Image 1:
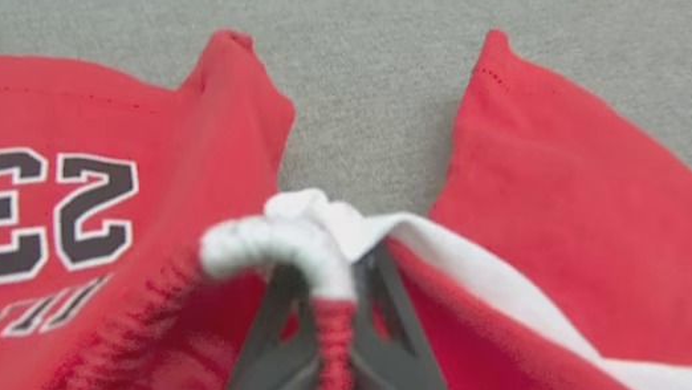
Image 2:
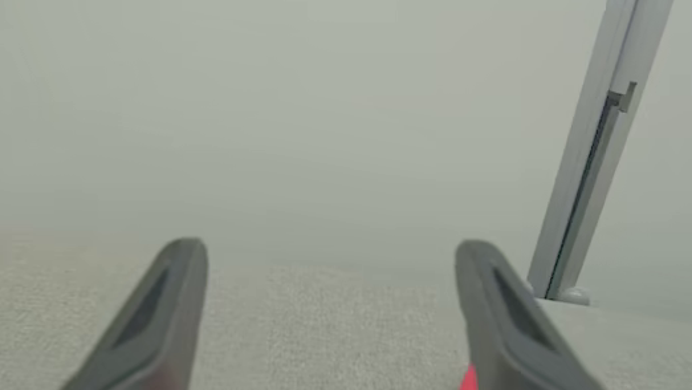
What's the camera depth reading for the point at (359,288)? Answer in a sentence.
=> The camera's distance to the point at (359,288) comes out to 47.5 cm.
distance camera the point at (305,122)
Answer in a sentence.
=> The point at (305,122) lies at roughly 74.2 cm from the camera.
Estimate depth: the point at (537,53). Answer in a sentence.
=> From the viewpoint of this photo, the point at (537,53) is 70.4 cm away.
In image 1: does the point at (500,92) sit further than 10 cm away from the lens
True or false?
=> True
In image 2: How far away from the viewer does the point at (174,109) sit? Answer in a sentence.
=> The camera's distance to the point at (174,109) comes out to 74.5 cm.
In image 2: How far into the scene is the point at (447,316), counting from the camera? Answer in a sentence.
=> The point at (447,316) is at a depth of 44.8 cm.
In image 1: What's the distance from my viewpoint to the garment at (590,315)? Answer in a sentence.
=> The depth at the garment at (590,315) is 12.6 cm.
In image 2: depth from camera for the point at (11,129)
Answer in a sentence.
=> The point at (11,129) sits 76.3 cm from the camera.
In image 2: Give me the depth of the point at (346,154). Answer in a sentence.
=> Looking through the camera, the point at (346,154) is about 75.3 cm away.
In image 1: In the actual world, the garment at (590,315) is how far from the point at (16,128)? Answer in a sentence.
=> The segment joining the garment at (590,315) and the point at (16,128) has a length of 13.2 cm.
